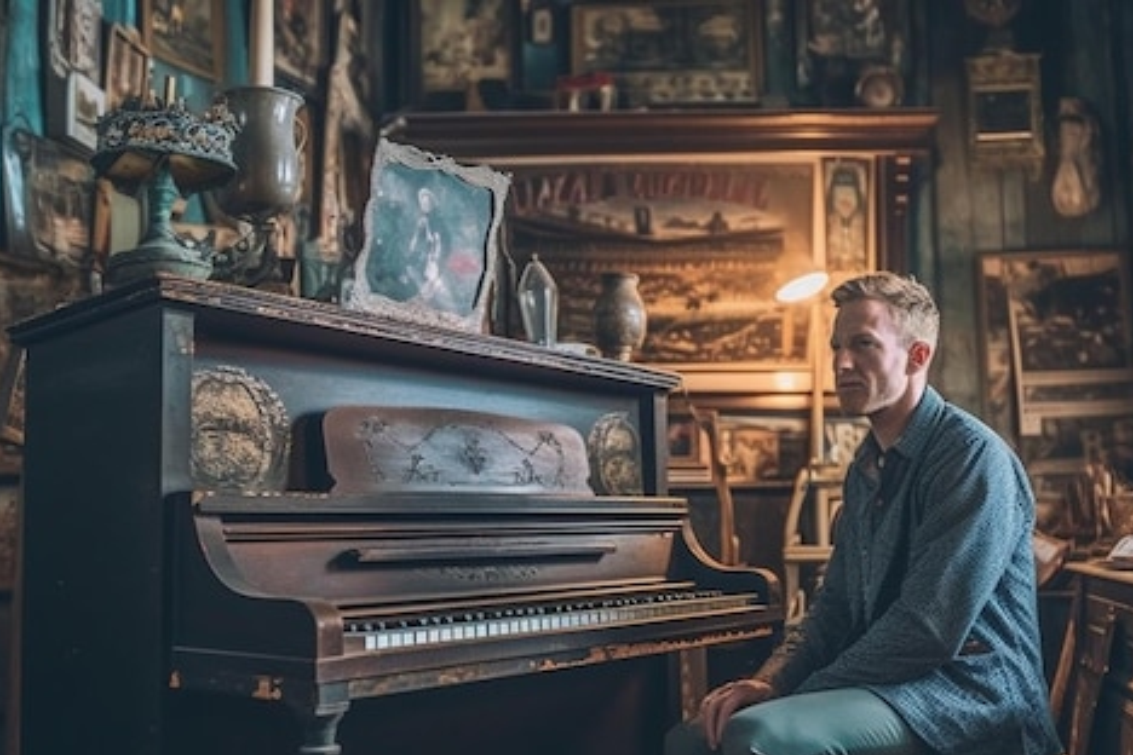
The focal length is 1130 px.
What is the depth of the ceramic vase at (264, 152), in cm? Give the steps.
Endpoints: (267, 86), (256, 218)
Physical span ≈ 33.6 cm
Apparent span = √((267 − 256)² + (218 − 86)²) = 132 px
Depth = focal length × physical span ÷ apparent span = 1130 × 33.6 ÷ 132 = 287.6 cm
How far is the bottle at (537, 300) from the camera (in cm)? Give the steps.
Endpoints: (537, 254), (537, 345)
Physical span ≈ 27.4 cm
Apparent span = 345 − 254 = 91 px
Depth = focal length × physical span ÷ apparent span = 1130 × 27.4 ÷ 91 = 340.2 cm
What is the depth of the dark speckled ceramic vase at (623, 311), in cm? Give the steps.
Endpoints: (620, 271), (620, 361)
Physical span ≈ 28.3 cm
Apparent span = 361 − 271 = 90 px
Depth = focal length × physical span ÷ apparent span = 1130 × 28.3 ÷ 90 = 355.3 cm
